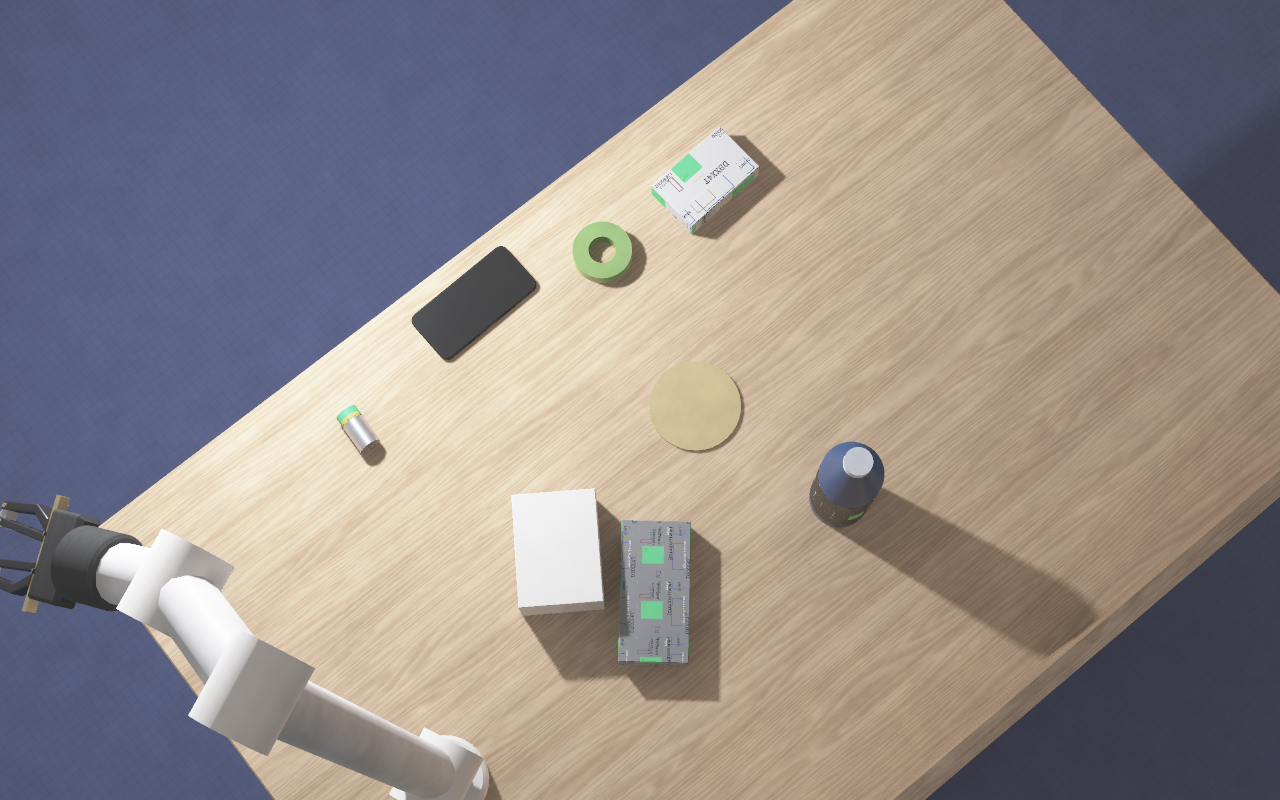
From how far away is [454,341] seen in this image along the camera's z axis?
6.897 feet

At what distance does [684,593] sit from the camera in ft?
6.58

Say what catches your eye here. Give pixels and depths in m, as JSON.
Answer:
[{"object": "box", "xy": [705, 180], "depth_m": 2.125}, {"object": "coaster", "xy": [695, 406], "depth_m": 2.087}]

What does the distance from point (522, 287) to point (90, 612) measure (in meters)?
1.12

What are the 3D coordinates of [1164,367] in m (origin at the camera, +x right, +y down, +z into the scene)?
(0.602, -0.037, 2.100)

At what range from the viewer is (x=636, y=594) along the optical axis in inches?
78.94

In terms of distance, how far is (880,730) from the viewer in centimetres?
200.3

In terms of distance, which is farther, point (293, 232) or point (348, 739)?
point (293, 232)

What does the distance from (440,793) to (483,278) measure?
1.974 ft

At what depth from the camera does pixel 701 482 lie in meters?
2.07

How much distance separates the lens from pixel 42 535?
164.7 cm

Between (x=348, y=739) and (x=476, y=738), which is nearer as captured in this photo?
(x=348, y=739)

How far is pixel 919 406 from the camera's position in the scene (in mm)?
2090

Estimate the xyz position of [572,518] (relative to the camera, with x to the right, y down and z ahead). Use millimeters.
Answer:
(-73, 129, 1993)

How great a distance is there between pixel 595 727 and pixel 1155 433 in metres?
0.71

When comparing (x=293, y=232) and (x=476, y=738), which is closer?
(x=476, y=738)

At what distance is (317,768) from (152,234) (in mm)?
1283

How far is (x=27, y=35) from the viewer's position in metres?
3.08
